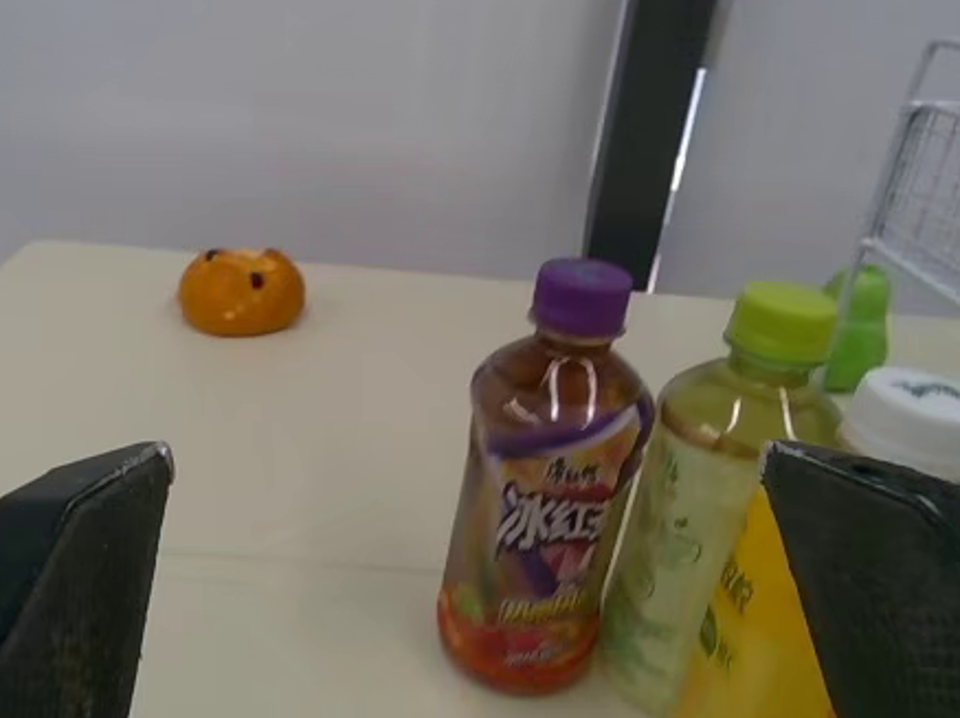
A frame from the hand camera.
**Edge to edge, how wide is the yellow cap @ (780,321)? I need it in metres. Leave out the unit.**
0.028

